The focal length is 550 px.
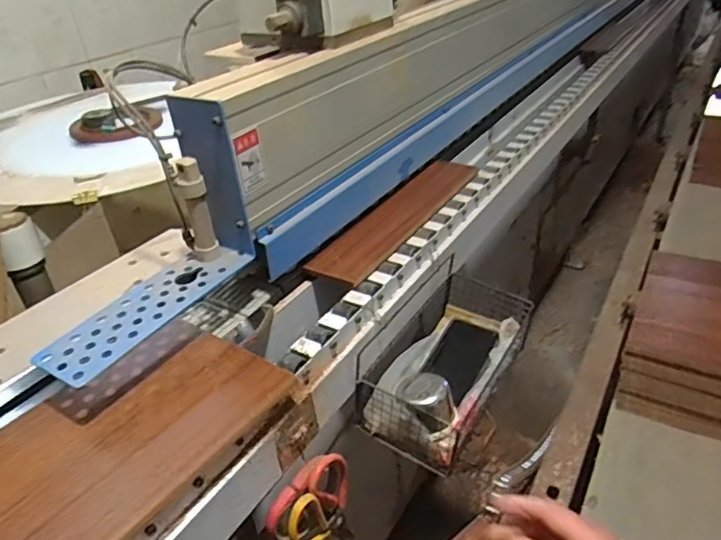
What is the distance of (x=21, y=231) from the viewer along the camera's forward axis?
0.957 meters

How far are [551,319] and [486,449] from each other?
759 mm

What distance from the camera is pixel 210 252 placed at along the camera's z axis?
62.9 cm

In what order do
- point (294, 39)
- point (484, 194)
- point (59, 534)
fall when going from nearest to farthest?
point (59, 534), point (294, 39), point (484, 194)

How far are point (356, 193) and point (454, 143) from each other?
0.326 metres

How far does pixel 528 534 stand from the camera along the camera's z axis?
1.400 ft

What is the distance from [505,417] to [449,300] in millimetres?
1224

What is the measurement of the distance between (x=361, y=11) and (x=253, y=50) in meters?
0.182

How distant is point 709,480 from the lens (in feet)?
2.387

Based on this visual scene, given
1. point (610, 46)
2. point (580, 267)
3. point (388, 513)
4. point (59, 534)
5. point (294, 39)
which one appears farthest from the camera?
point (580, 267)

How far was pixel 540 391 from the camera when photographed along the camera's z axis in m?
1.859

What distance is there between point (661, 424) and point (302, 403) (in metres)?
0.524

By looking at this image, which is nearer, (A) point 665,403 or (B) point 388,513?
(A) point 665,403

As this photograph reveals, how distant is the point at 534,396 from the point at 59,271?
2.096 metres

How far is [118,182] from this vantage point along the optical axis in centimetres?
101.5

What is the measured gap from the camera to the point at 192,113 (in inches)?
21.55

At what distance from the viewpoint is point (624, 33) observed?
165.6cm

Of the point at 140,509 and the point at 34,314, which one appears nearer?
the point at 140,509

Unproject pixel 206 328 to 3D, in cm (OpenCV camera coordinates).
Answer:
(-17.5, 6.7, 62.1)

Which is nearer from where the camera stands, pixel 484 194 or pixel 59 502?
pixel 59 502

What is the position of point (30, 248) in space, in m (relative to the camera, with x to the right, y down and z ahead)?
(-0.591, -0.038, 0.979)

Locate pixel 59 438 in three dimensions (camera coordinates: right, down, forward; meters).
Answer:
(-0.270, 0.151, 0.489)

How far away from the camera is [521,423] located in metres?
1.890
